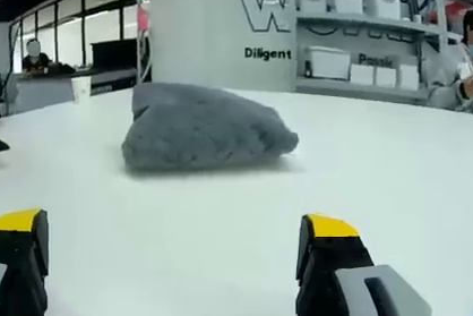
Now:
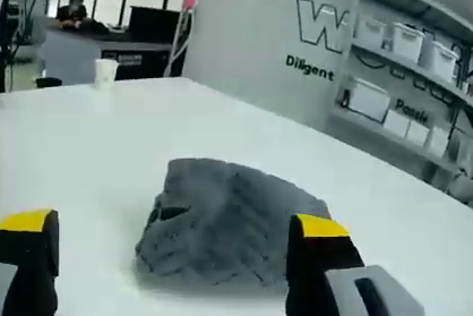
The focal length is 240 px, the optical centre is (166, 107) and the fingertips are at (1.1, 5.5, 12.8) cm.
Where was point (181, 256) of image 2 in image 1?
[162, 141]
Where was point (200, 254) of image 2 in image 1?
[178, 138]
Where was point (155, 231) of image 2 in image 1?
[137, 127]
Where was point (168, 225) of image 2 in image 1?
[146, 120]
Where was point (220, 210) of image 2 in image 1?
[185, 107]
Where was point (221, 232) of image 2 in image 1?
[191, 121]
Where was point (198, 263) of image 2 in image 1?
[177, 145]
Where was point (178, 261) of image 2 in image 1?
[160, 146]
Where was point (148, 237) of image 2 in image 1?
[132, 131]
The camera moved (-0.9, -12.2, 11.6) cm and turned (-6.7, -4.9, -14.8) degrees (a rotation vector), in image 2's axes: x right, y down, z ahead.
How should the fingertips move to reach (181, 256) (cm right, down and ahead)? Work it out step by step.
Match in image 1: (162, 141)
Lens distortion: too large to triangulate
Depth by eye ≈ 16.7 cm
Right of the camera ≈ 1.2 cm
Down from the camera ≈ 12.0 cm
From the fingertips = (right, down, depth) − fingertips = (1.2, 12.0, 16.7) − (1.1, 5.5, 12.8) = (0.1, 6.5, 3.9) cm
If I closed now, would that point be between the fingertips? no
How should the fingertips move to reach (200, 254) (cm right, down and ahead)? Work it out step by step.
Match in image 1: (178, 138)
Lens distortion: too large to triangulate
Depth by eye ≈ 16.8 cm
Right of the camera ≈ 2.8 cm
Down from the camera ≈ 11.9 cm
From the fingertips = (right, down, depth) − fingertips = (2.8, 11.9, 16.8) − (1.1, 5.5, 12.8) = (1.7, 6.4, 4.0) cm
If I closed now, would that point be between the fingertips? no
